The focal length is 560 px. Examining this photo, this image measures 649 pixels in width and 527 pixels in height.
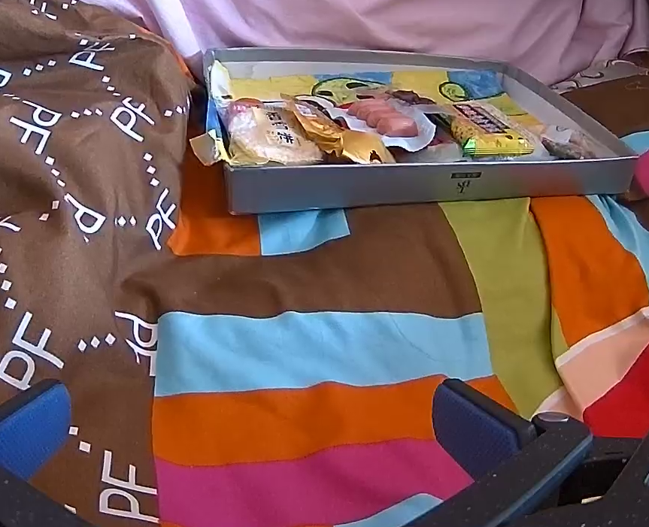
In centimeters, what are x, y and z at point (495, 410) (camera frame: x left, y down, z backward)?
(-3.7, 3.1, -11.4)

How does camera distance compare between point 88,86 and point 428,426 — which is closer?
point 428,426

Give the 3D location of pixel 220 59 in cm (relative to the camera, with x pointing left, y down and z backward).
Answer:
(10.1, -20.7, -53.4)

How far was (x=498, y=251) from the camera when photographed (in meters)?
0.368

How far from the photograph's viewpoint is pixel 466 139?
0.393 meters

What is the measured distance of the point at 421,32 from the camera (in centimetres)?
58.3

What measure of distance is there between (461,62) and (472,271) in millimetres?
346

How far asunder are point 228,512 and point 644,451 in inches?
6.86

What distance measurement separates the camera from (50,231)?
9.69 inches

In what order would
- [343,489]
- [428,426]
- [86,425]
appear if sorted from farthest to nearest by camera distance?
[428,426]
[343,489]
[86,425]

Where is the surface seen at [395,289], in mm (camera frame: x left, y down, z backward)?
(-42, 16, -334)

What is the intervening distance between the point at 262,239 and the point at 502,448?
286mm

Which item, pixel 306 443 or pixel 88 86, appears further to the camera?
pixel 88 86

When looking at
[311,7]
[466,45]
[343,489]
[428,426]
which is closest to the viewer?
[343,489]

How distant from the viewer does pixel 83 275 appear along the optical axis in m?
0.247

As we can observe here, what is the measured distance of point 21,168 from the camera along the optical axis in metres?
0.260

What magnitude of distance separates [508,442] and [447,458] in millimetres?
165

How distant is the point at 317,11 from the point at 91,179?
0.351 metres

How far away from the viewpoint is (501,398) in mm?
302

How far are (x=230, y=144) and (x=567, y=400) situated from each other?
27.1 centimetres

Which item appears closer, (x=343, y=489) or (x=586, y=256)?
(x=343, y=489)

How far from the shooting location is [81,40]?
0.313 metres

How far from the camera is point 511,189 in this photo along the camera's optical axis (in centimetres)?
40.8
